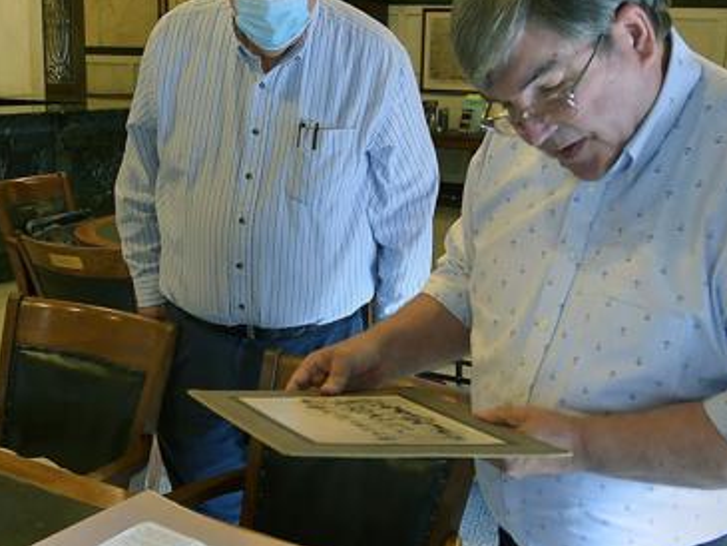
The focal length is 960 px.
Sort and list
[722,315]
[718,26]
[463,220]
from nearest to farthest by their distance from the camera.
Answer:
[722,315]
[463,220]
[718,26]

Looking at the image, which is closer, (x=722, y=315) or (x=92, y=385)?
(x=722, y=315)

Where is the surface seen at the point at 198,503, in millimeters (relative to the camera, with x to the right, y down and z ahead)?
(-309, 431, 1771)

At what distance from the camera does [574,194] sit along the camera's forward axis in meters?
1.10

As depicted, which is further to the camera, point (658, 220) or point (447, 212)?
point (447, 212)

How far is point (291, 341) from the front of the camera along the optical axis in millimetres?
2098

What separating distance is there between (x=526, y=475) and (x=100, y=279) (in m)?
2.07

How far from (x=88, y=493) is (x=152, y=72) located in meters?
1.08

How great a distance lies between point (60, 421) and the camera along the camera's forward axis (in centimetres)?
206

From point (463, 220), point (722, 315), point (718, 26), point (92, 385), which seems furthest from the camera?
point (718, 26)

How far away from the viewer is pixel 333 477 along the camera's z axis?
5.45 ft

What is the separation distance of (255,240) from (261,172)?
15cm

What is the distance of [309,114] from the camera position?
207cm

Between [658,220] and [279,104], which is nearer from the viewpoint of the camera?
[658,220]

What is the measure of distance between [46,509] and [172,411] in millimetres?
765

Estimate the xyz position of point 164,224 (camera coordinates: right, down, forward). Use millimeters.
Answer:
(-457, -110, 2210)

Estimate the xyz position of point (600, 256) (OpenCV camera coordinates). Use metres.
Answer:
(0.26, -0.02, 1.05)

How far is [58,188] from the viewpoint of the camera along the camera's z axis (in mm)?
3970

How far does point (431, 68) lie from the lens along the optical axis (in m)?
9.83

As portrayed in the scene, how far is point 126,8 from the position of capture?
9535 mm

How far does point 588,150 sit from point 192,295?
1.28 metres

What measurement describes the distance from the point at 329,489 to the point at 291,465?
0.31 feet

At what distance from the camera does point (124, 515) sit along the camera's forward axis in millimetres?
1365
